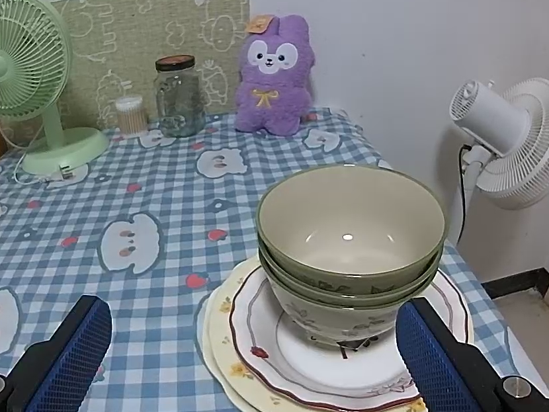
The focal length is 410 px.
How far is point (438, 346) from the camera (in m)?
0.09
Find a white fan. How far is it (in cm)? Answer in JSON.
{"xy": [514, 141], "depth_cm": 67.8}
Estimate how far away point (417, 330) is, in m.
0.10
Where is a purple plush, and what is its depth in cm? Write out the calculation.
Location: (273, 75)
Edge pixels: (240, 72), (309, 76)
Apparent span = √((309 - 240)² + (76 - 72)²) = 69 px
Real span ≈ 12.3 cm
Distance from the camera = focal length · real span / apparent span = 410 · 12.3 / 69 = 73.1 cm
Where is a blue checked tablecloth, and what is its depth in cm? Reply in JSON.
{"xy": [151, 267], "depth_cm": 42.0}
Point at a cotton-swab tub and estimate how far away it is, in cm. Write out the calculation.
Location: (131, 115)
Edge pixels: (126, 97), (134, 136)
Apparent span = √((134 - 126)² + (136 - 97)²) = 40 px
Real span ≈ 7.5 cm
Distance from the camera = focal length · real span / apparent span = 410 · 7.5 / 40 = 76.9 cm
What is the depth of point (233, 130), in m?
0.75
